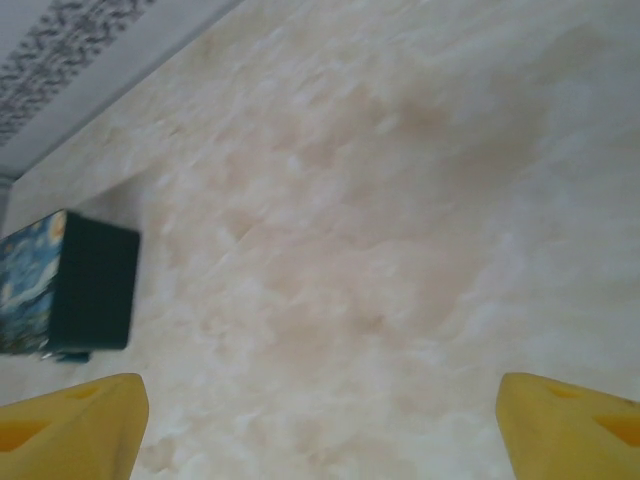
what is distance of the surface at [615, 41] to the camera
About 19.4 centimeters.
Let me know the depth of the surface at [383, 129].
The surface at [383, 129] sits about 26.4 centimeters away.
What's the depth to the surface at [171, 131]?
42.8 centimeters, roughly.
Compare the depth of the surface at [219, 244] and the surface at [445, 395]. Which is farther?
It's the surface at [219, 244].
Looking at this photo, what's the depth of the surface at [576, 421]?
The surface at [576, 421] sits about 6.7 centimeters away.
What distance separates the surface at [510, 433] from the camera?
Close to 8.9 centimeters.
